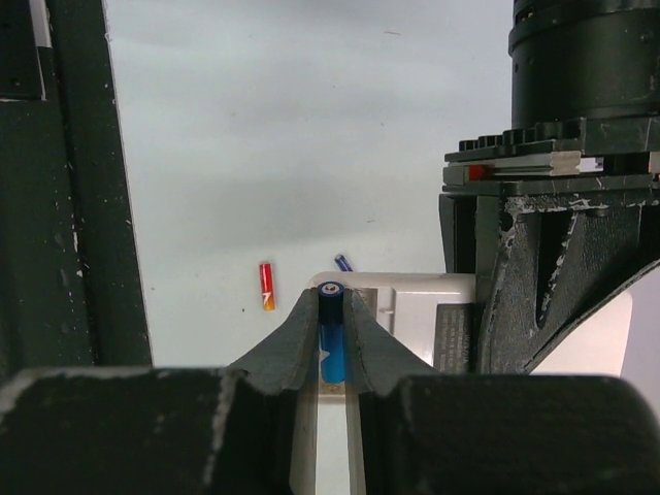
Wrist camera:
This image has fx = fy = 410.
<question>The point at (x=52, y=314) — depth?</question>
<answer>About 0.291 m.</answer>
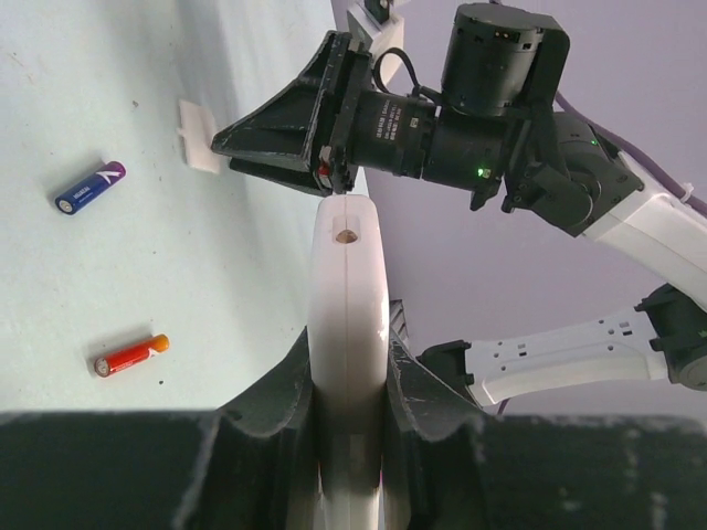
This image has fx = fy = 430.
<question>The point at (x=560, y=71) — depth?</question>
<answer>About 0.278 m.</answer>
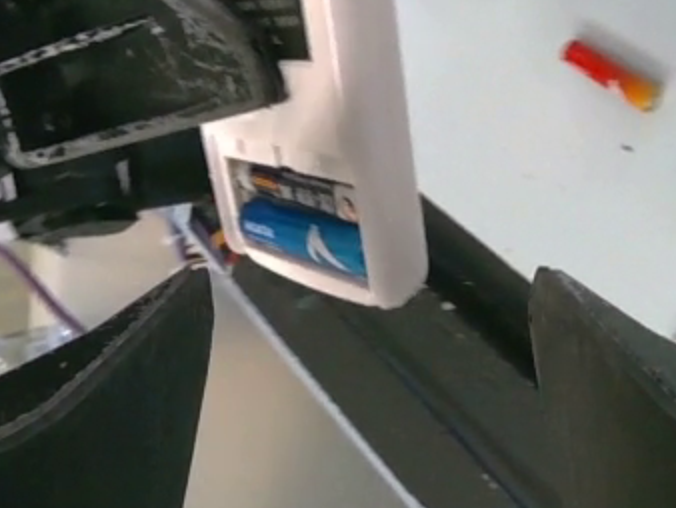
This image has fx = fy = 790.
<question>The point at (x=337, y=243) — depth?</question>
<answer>About 0.147 m.</answer>
